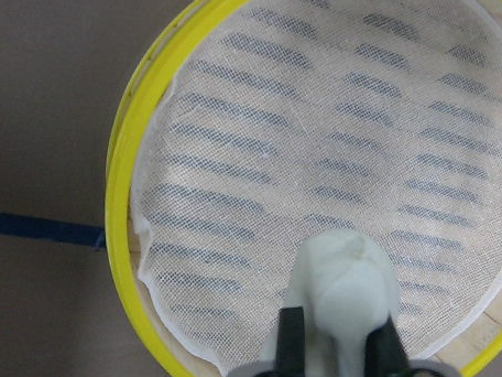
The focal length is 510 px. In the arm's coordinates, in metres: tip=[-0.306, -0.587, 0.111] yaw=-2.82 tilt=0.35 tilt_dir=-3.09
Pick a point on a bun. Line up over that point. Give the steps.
Bun: at (341, 279)
Where the gripper would land: (334, 342)
Offset right in the image: about 0.004 m
Offset up in the image: about 0.020 m
Image right, in the arm's axes = (cos(yaw), sin(yaw)) = (cos(-2.82), sin(-2.82)) = (-0.949, -0.316)
Image up, in the arm's axes = (-sin(yaw), cos(yaw)) = (0.316, -0.949)
Move = offset right * image right + offset up * image up = 0.004 * (-0.949, -0.316) + 0.020 * (0.316, -0.949) = (0.003, -0.020) m
Goal = tip + move = (-0.306, -0.587) + (0.003, -0.020) = (-0.303, -0.607) m
Distance to move = sqrt(0.003^2 + (-0.020)^2) = 0.02022 m
Lined up to begin with (within 0.02 m)? 0.02022 >= 0.02, so no
